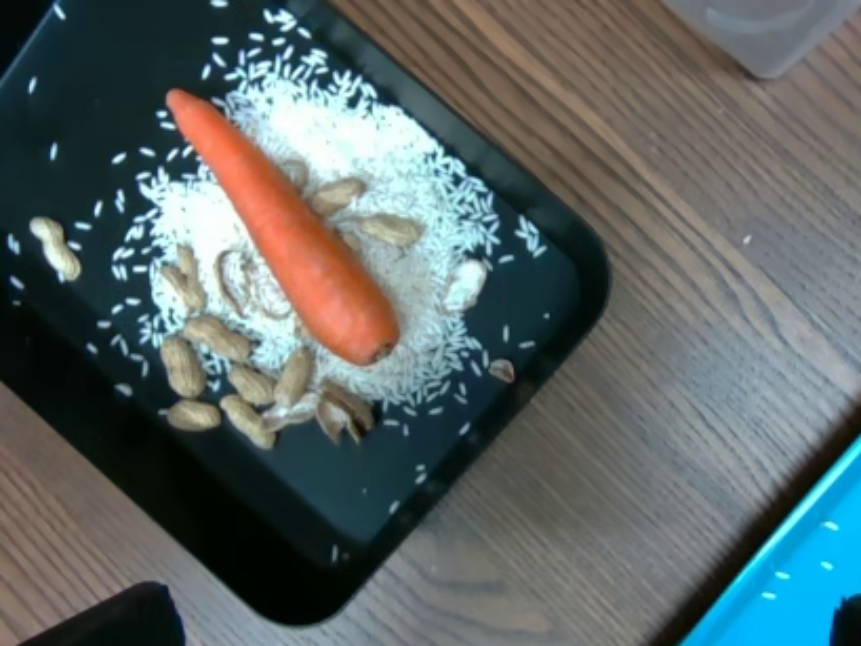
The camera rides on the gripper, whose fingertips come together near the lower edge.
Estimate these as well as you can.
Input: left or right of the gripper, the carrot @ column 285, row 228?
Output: Pretty sure it's left.
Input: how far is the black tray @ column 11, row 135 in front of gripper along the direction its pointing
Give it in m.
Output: Roughly 0.228 meters ahead of the tips.
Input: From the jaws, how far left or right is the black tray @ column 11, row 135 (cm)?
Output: About 20.8 centimeters left.
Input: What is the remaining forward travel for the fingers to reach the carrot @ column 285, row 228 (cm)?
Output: 17.0 centimeters along the approach axis.
